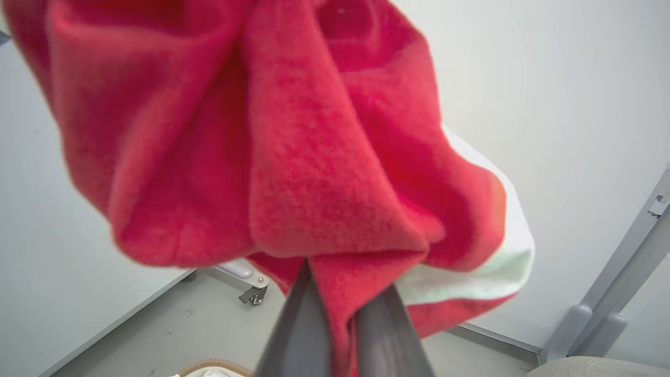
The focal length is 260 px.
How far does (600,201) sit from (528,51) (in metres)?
0.310

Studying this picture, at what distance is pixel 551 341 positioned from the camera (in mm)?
571

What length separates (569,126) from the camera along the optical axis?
1.444ft

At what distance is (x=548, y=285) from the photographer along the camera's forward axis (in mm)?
542

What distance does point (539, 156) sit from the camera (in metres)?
0.474

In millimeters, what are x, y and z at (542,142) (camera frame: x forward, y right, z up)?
(465, 386, 84)

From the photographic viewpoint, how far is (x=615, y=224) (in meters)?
0.459

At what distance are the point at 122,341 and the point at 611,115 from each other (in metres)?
1.124

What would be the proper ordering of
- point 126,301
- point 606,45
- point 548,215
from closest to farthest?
1. point 606,45
2. point 548,215
3. point 126,301

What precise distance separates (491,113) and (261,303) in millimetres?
749

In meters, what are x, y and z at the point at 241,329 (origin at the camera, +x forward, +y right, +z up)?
(0.664, -0.243, -0.371)

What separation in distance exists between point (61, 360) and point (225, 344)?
31.5 cm

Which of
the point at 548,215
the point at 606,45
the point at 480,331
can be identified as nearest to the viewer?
the point at 606,45

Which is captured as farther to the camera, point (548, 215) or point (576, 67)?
point (548, 215)

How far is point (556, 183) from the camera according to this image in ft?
1.568

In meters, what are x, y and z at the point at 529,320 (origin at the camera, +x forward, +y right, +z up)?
(0.584, 0.459, -0.311)

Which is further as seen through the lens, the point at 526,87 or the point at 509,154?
the point at 509,154

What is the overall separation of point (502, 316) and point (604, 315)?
0.649 ft

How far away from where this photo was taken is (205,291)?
76.3 centimetres

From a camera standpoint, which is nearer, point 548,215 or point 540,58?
point 540,58

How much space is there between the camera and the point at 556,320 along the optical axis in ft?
1.834

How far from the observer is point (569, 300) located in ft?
1.750

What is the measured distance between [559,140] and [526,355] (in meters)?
0.572
